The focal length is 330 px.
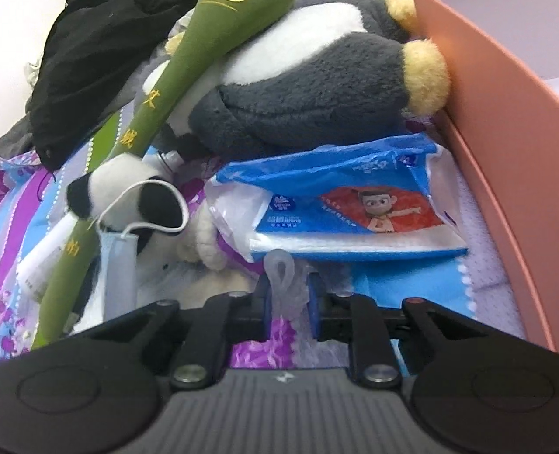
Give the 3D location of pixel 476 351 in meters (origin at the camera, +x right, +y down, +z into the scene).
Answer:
(0.043, 0.029, 0.059)

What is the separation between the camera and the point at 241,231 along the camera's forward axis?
0.184 meters

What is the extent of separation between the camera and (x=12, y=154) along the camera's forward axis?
0.594 m

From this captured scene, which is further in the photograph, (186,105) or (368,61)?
(186,105)

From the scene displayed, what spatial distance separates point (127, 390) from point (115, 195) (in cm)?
17.6

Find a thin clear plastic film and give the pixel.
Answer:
[281,277]

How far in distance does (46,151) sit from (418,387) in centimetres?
62.3

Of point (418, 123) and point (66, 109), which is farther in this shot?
point (66, 109)

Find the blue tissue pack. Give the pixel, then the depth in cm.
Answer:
(347,213), 17.7 cm

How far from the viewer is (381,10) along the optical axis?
0.229 m

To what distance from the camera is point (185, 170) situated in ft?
1.014

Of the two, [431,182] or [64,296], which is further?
[64,296]

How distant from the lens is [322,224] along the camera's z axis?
17.7 centimetres

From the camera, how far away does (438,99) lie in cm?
17.9

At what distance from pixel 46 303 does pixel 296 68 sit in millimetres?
312

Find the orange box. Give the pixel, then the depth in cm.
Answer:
(543, 159), 9.9 cm

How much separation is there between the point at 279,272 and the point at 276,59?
0.160 meters

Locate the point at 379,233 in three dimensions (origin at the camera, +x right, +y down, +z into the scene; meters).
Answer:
(0.055, 0.004, 0.175)

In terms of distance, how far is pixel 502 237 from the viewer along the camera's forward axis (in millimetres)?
158

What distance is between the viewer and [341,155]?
17.1 centimetres
